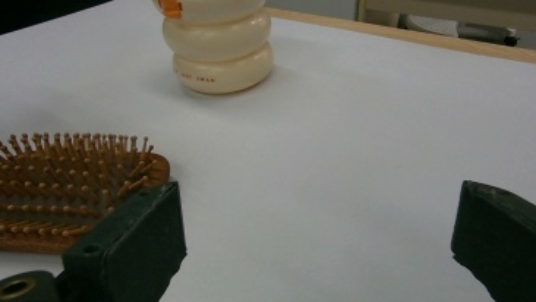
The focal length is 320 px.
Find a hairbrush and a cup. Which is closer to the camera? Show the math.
Hairbrush: pixel (62, 194), depth ≈ 19.9 cm
Cup: pixel (220, 50), depth ≈ 27.6 cm
Depths: 19.9 < 27.6
Answer: hairbrush
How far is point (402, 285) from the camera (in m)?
0.162
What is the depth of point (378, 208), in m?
0.199
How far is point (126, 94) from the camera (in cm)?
32.2
